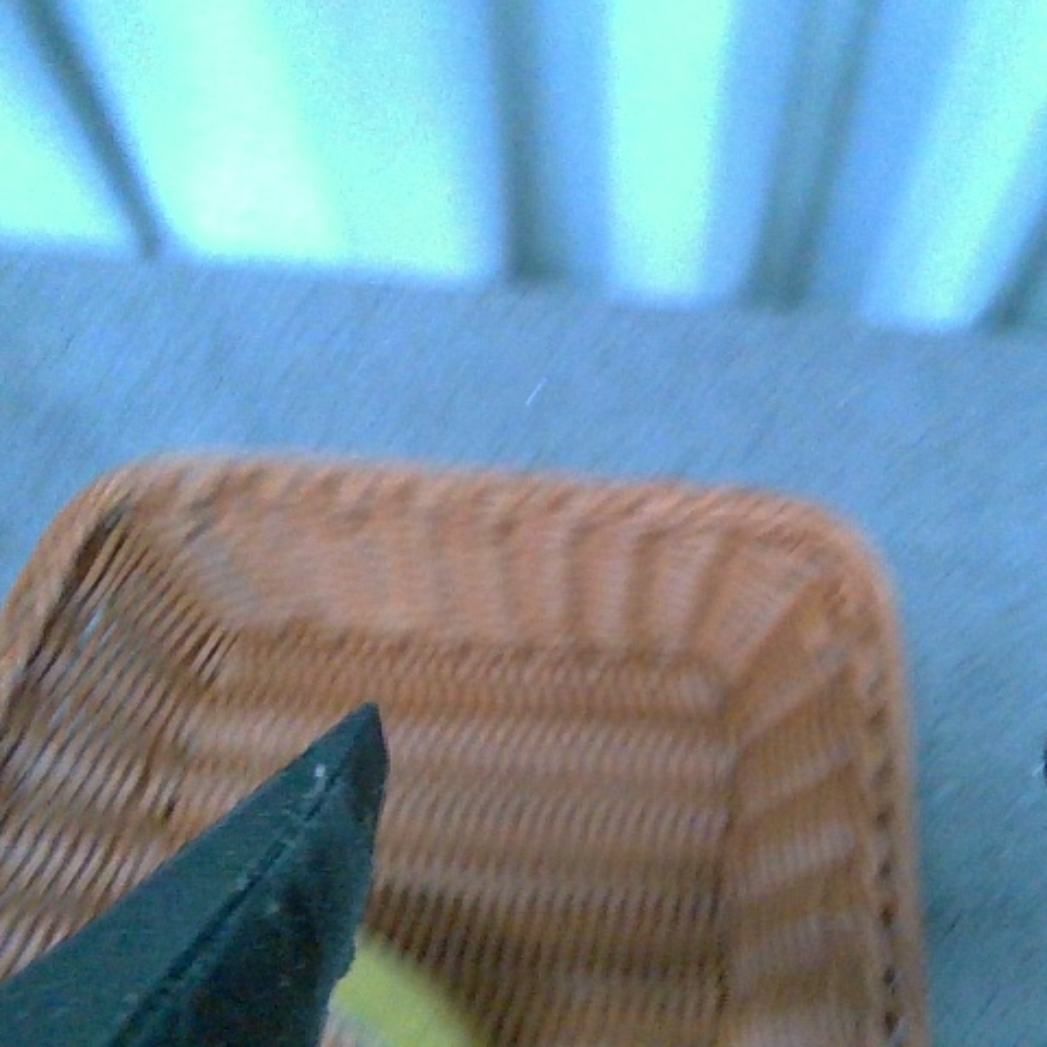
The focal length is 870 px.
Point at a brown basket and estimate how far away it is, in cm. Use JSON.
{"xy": [644, 840], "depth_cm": 26.0}
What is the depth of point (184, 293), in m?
0.401
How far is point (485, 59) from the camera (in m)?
0.332
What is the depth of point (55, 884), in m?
0.228
